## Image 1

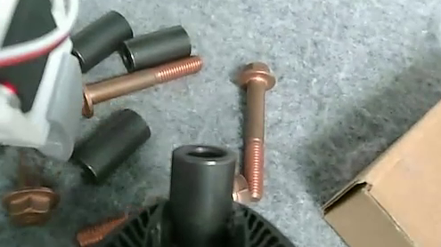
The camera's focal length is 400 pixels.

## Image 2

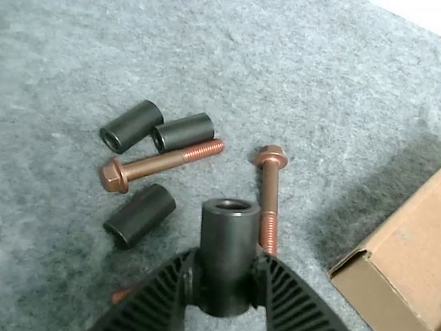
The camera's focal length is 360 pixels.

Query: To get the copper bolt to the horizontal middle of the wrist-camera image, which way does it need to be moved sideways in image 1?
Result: right
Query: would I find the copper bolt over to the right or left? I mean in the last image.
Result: left
